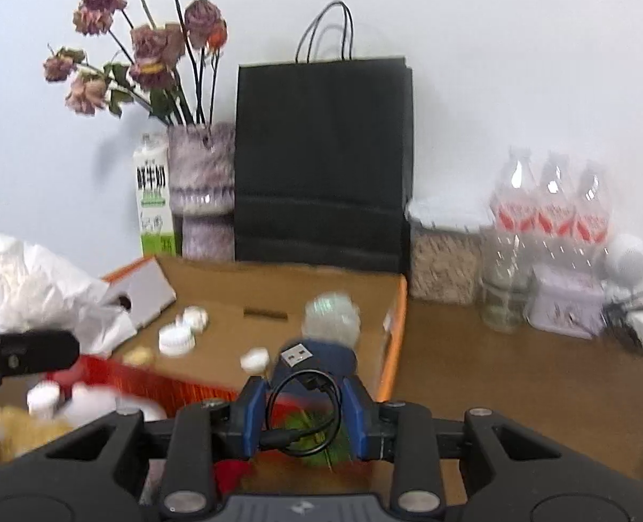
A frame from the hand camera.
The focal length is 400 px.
Operator: From where this photo was taken, how far away is the brown wooden table located at x=544, y=386 in centimeters? Write numbers in words.
Robot: Thirty-five centimetres.
Operator: How distant is the surface at x=322, y=246 from the plain white wall located at x=490, y=40 in centimeters? Write numbers in words.
Robot: Forty-one centimetres.
Operator: Need depth of the surface at x=294, y=71 from the camera. I need it in centimeters. Write numbers in words.
Robot: Fifty-one centimetres.
Operator: Checking: how far is the cardboard box located at x=282, y=291 from my camera right now in centimeters? Write numbers in words.
Robot: Forty-eight centimetres.
Operator: Work out which of the milk carton located at x=153, y=202 and the plain white wall located at x=490, y=40 is closer to the camera.
Robot: The plain white wall.
Operator: Looking at this photo, what's the depth of the black paper bag located at x=322, y=163 in centimeters? Write numbers in words.
Robot: Fifty-three centimetres.
